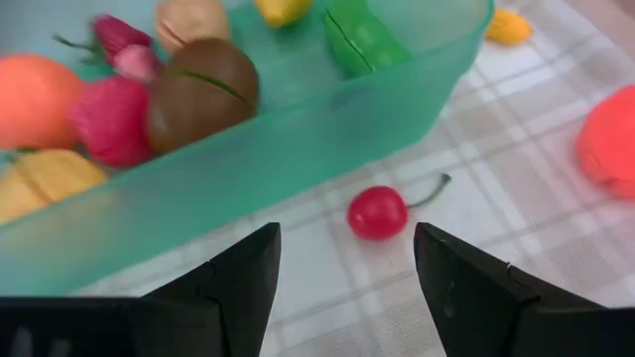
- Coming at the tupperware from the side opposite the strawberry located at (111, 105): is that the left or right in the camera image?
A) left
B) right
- B
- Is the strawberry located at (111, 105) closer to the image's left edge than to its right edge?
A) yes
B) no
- A
